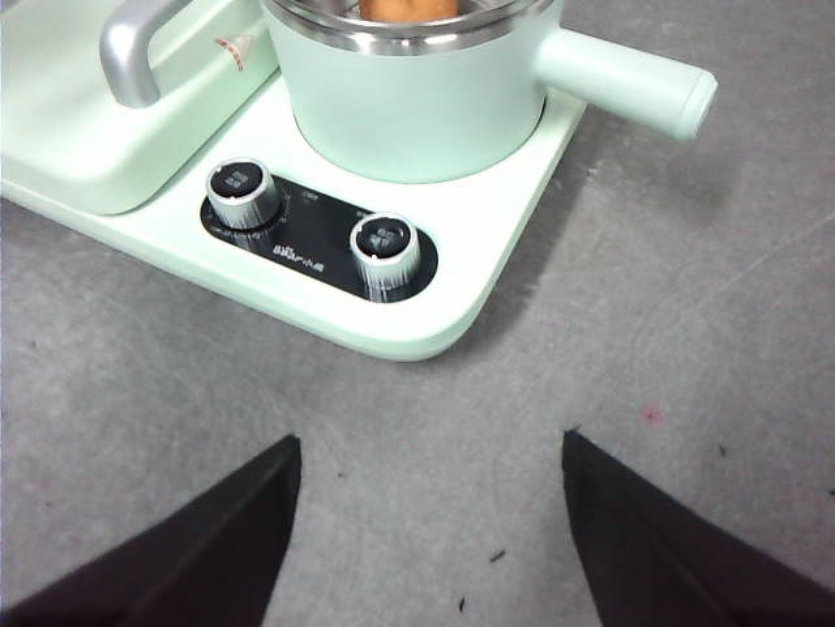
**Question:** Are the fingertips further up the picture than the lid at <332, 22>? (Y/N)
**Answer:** N.

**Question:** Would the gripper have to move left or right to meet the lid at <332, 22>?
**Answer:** That's left.

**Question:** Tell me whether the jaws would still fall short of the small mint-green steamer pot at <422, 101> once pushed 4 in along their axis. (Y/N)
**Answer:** Y

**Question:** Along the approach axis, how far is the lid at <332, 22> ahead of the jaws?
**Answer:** Roughly 7.1 in ahead of the tips.

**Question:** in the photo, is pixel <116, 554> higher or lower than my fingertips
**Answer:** In the photo, pixel <116, 554> appears lower than the fingertips.

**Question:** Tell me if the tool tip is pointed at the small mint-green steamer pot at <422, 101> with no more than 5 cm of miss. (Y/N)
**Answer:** N

